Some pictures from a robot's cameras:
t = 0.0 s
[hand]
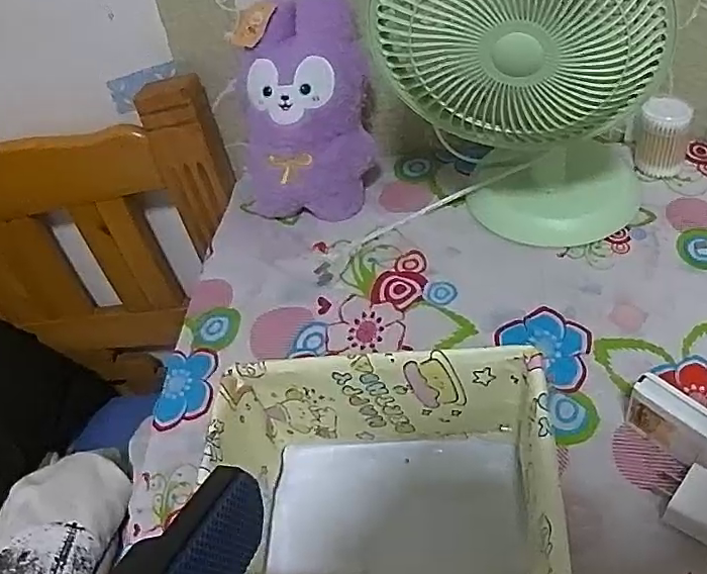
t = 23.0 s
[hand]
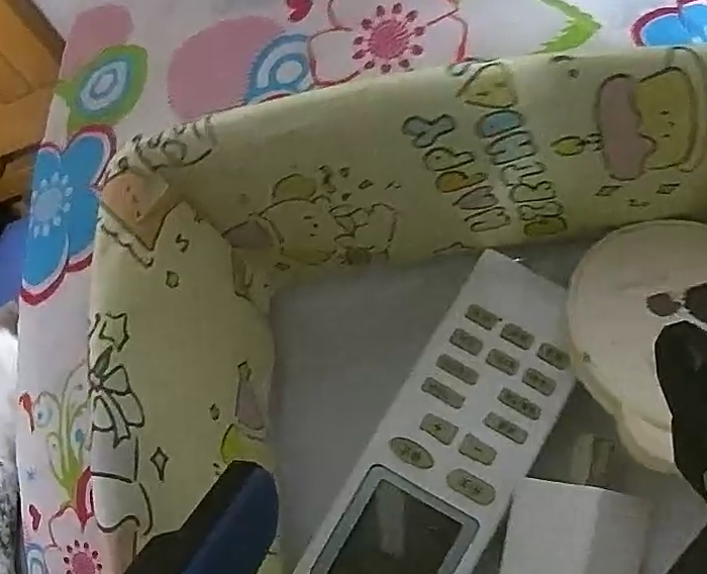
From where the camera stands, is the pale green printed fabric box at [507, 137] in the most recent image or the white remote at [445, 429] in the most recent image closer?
the pale green printed fabric box
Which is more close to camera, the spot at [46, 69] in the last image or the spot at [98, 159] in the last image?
the spot at [98, 159] in the last image
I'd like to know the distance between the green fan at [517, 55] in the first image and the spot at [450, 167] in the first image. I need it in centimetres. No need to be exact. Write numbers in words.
twenty-eight centimetres
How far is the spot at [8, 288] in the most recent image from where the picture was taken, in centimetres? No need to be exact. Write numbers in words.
sixty centimetres
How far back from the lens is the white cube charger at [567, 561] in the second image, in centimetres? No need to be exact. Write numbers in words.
fourteen centimetres
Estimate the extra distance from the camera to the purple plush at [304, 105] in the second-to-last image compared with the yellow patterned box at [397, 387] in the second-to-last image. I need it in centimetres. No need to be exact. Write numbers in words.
nineteen centimetres
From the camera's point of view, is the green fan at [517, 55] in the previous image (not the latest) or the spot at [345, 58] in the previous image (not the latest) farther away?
the spot at [345, 58] in the previous image (not the latest)
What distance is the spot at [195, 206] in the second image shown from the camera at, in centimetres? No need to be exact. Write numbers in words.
sixteen centimetres
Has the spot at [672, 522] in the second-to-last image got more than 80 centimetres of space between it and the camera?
no
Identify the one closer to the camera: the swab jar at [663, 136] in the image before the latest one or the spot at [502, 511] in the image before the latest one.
the spot at [502, 511] in the image before the latest one
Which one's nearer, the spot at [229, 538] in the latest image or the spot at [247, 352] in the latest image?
the spot at [229, 538] in the latest image
